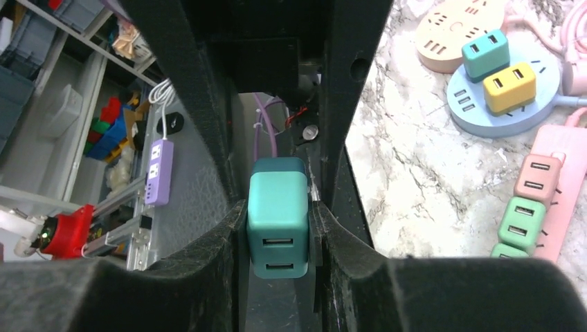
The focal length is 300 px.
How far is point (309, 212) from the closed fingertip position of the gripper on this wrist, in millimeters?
27

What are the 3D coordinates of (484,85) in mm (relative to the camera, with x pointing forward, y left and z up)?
(307, -194, 85)

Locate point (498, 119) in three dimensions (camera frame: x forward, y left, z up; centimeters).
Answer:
(32.7, -22.3, 5.4)

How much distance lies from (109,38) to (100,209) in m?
1.84

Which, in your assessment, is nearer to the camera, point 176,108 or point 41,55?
point 176,108

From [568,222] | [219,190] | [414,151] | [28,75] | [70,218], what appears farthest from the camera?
[28,75]

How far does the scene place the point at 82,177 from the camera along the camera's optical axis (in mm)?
2148

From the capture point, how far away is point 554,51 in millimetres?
345

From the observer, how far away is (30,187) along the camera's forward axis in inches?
72.85

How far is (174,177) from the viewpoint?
722mm

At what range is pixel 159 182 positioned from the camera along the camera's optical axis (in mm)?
696

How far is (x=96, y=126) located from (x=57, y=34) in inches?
25.21

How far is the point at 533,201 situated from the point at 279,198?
0.24 m

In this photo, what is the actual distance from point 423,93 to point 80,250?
36.25 inches

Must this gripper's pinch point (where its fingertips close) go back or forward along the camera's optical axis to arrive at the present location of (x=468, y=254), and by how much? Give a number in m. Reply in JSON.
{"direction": "forward", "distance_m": 0.173}

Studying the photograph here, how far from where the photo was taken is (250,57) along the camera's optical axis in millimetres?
143

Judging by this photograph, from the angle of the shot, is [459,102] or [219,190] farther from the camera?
[219,190]

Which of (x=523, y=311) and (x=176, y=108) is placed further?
(x=176, y=108)

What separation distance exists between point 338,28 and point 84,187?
2.53 meters

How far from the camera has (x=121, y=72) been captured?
2.46 metres

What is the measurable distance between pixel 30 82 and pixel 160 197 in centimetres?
162.7

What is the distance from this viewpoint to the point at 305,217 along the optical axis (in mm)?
123

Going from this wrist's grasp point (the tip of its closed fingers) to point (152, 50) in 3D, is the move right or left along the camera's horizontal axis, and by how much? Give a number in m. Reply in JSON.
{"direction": "left", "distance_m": 0.046}

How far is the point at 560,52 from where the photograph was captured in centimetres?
33.6

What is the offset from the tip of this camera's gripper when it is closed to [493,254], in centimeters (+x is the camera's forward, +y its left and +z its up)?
(10.1, -17.3, -5.4)

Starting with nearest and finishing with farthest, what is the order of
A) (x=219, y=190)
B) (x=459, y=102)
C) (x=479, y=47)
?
(x=479, y=47)
(x=459, y=102)
(x=219, y=190)

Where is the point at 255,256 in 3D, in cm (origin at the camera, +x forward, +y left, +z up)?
(12.8, 1.7, -3.8)
